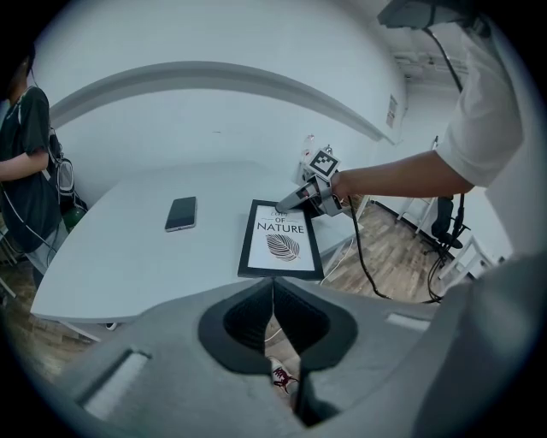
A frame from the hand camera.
please estimate depth for the spot at (x=259, y=197)
Use centimeters. Return JSON.
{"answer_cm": 48.2}

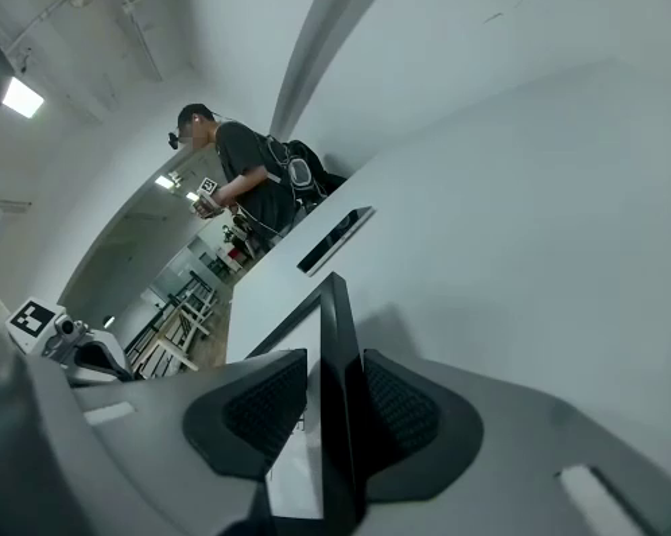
please estimate depth for the spot at (x=355, y=247)
Use centimeters. Return JSON.
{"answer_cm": 30.1}

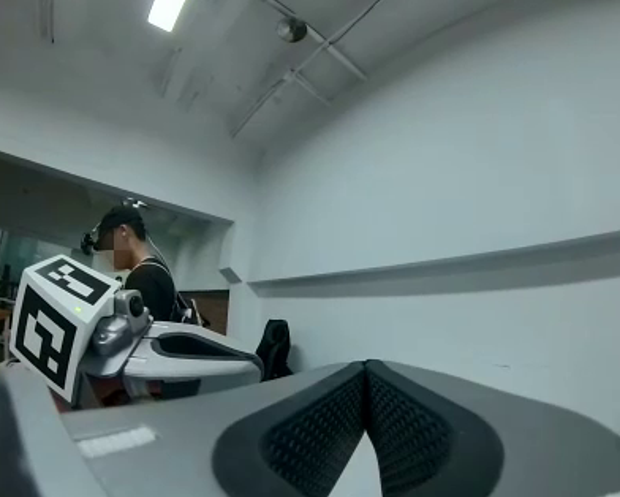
please estimate depth for the spot at (x=342, y=360)
Use centimeters. Return JSON.
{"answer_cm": 152.5}

